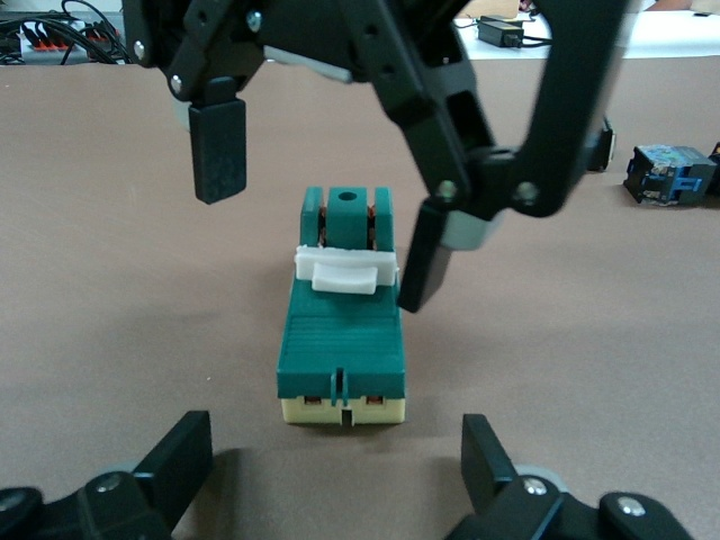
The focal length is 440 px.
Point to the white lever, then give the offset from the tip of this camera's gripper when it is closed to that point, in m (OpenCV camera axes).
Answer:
(345, 270), offset (0.004, -0.064, -0.002)

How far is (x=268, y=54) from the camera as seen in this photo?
0.144 meters

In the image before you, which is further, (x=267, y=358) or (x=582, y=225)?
(x=582, y=225)

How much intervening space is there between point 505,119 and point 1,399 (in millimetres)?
449

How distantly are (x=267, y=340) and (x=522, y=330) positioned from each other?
0.381ft

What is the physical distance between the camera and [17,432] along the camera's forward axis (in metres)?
0.157

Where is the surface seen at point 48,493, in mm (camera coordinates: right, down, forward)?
(-101, 70, 139)

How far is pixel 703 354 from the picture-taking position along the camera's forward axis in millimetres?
187

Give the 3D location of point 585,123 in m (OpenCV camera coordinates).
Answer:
(0.053, -0.036, 0.103)

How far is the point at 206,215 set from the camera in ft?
0.938

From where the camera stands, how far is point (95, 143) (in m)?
0.393

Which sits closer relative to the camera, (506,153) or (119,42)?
(506,153)

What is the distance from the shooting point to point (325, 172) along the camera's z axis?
13.40 inches

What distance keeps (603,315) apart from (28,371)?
0.842 ft

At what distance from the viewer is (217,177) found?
0.590 ft

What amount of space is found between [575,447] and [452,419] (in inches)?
1.70

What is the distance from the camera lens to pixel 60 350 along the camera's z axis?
189mm

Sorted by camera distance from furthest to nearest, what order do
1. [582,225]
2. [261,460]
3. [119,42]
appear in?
1. [119,42]
2. [582,225]
3. [261,460]
